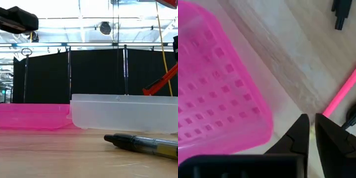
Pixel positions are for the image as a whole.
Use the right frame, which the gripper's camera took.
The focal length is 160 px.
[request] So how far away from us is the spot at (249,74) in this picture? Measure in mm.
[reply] Approx. 160 mm.
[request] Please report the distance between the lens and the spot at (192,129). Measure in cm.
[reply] Approx. 20.9 cm.
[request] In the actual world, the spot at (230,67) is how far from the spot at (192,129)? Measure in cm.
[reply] Approx. 10.2 cm.
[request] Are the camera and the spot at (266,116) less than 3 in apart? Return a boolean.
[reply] False
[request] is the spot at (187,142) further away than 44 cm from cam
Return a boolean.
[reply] False
